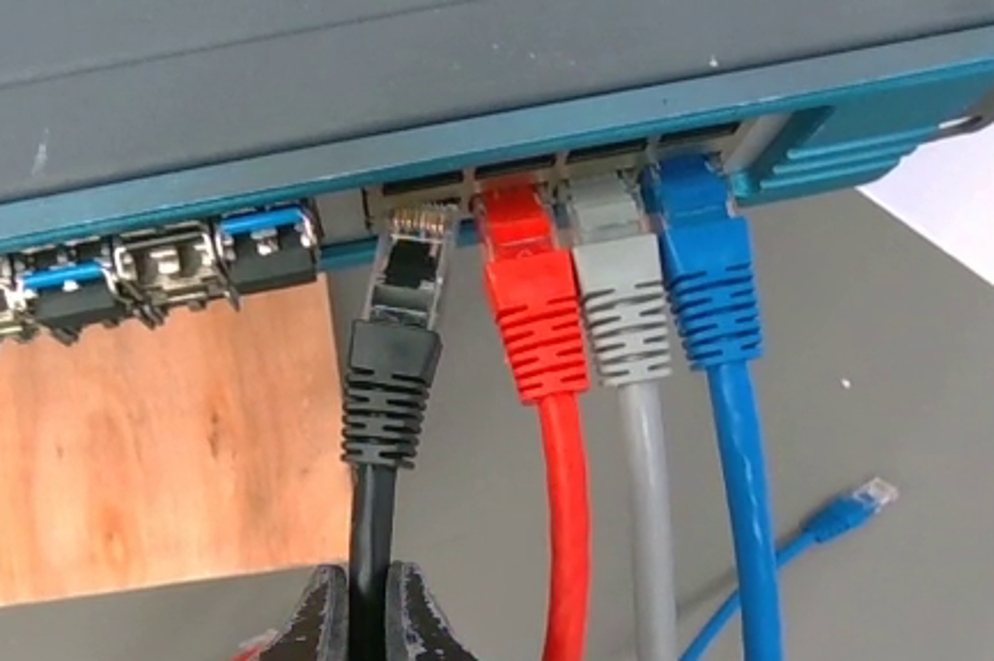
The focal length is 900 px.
I'm curious how long the grey plug at pixel (618,297) is. (in centimetres) Just the number. -> 3.3
i need the depth for the red plug at pixel (522,320)
(in centimetres) Just the number. -> 13.9
I need the width of the grey plug at pixel (618,297). (in centimetres) Just the number. -> 1.2
Please report the distance between the lens and the blue plug at pixel (703,274). (in centimetres) Just the number. -> 13.9
If you measured from the camera, would the black plug at pixel (395,352) or the wooden board at pixel (97,444) be closer? -> black plug
